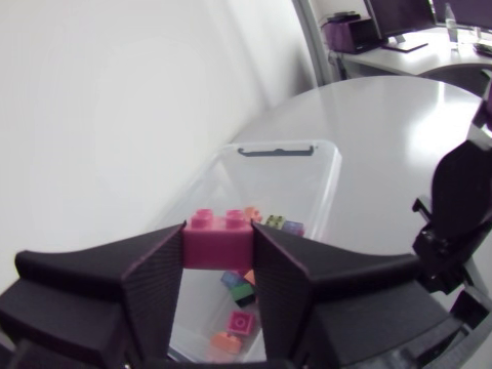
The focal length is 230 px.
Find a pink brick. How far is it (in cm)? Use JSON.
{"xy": [218, 237], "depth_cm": 9.3}
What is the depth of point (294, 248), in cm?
6.5
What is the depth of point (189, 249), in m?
0.094
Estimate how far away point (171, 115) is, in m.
0.604
